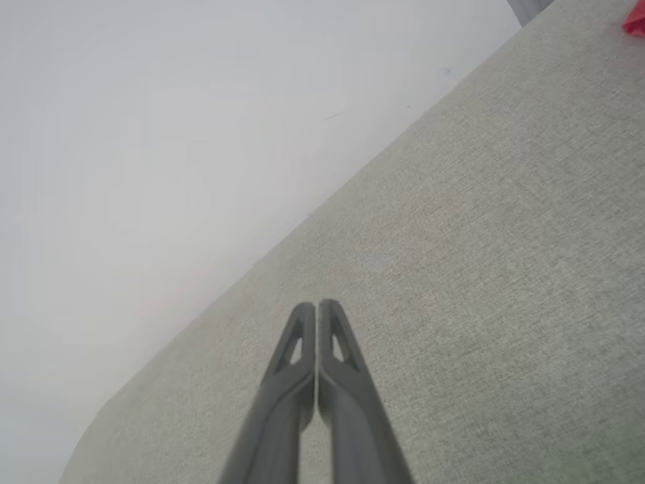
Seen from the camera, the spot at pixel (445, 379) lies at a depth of 0.186 meters.
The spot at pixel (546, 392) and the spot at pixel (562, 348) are 0.020 meters apart.
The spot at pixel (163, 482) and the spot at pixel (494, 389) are 0.284 meters apart.
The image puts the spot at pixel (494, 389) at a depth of 0.169 meters.
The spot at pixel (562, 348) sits 0.159 meters from the camera.
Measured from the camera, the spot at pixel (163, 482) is 0.308 meters away.
